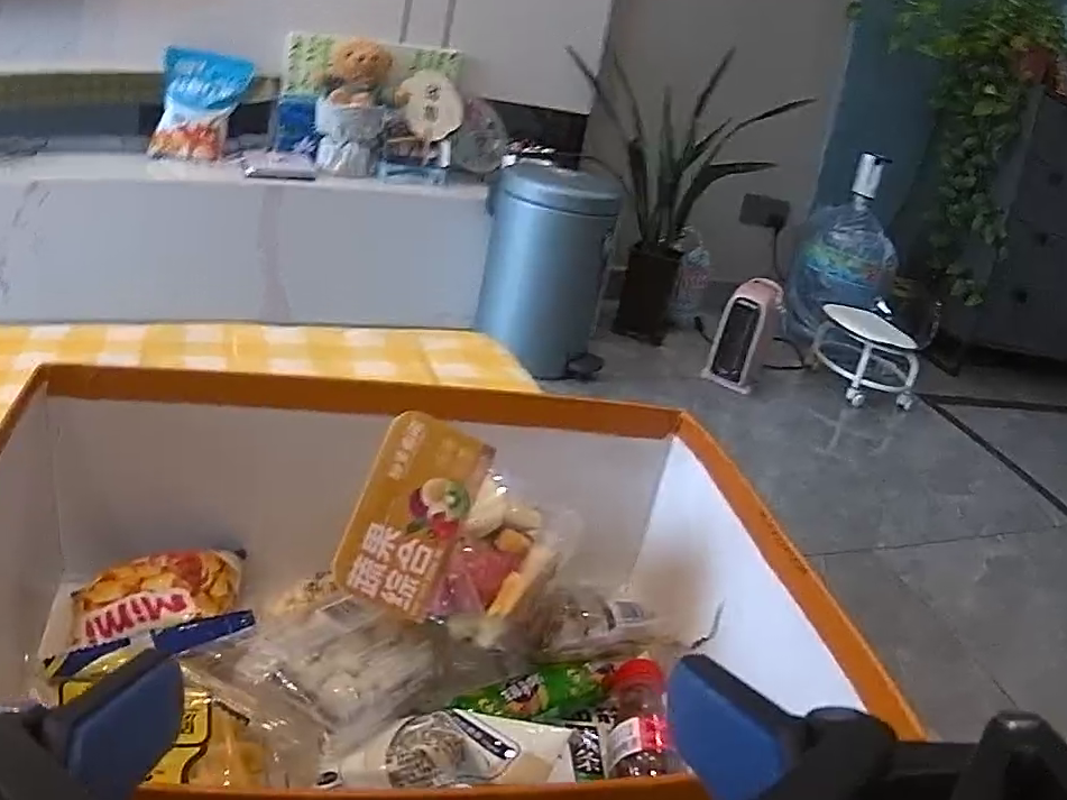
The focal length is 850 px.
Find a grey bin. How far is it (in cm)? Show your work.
Location: (550, 215)
Endpoints: (488, 257), (602, 283)
Span in pixels = √((602 − 488)² + (283 − 257)²) = 117 px
True span ≈ 22.8 cm
Distance = focal length × true span / span in pixels = 850 × 22.8 / 117 = 165.6 cm
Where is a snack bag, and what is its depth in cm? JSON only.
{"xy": [163, 590], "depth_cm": 31.5}
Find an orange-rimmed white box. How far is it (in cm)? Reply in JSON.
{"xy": [101, 469], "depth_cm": 34.9}
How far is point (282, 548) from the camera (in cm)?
38.4
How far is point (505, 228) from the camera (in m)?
1.59
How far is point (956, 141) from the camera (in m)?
2.01
